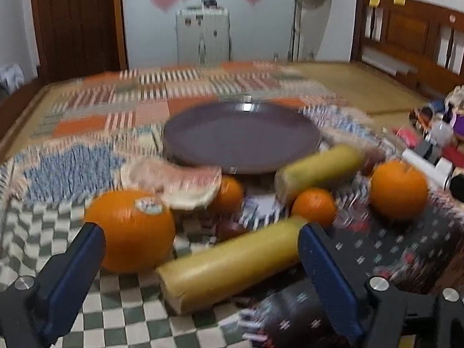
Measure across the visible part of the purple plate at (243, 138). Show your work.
True span ≈ 18.5 cm
Opposite edges: (162, 134), (319, 141)
Span in the image = √((319 − 162)² + (141 − 134)²) = 157 px
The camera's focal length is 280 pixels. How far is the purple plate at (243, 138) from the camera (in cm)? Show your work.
Depth = focal length × true span / span in the image = 280 × 18.5 / 157 = 33.0 cm
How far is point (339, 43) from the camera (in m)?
1.767
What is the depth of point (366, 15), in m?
1.390
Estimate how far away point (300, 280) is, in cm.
17.6
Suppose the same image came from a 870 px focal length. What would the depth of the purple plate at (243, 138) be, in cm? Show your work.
Depth = focal length × true span / span in the image = 870 × 18.5 / 157 = 102.5 cm
